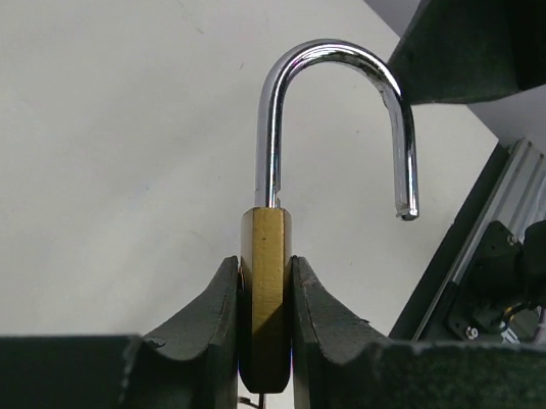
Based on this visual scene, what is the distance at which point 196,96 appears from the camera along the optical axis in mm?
461

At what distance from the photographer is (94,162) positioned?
38.9cm

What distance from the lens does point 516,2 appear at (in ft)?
0.576

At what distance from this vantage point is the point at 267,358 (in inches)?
4.20

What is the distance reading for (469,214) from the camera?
573 millimetres

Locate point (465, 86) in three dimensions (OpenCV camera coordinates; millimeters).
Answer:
(79, -48, 164)

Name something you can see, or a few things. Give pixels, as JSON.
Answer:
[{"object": "chrome shackle", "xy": [337, 59]}]

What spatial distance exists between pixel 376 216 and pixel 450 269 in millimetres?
126

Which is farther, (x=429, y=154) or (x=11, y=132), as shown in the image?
(x=429, y=154)

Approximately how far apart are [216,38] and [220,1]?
64 millimetres

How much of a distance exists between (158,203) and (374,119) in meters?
0.324

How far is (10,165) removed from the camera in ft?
1.174

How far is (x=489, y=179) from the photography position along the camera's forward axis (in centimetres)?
62.3

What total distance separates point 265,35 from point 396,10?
0.896ft

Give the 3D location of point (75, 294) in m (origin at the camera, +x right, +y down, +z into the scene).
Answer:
(-0.170, 0.077, 0.340)

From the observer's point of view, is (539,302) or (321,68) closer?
(539,302)

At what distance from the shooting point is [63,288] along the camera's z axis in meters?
0.338
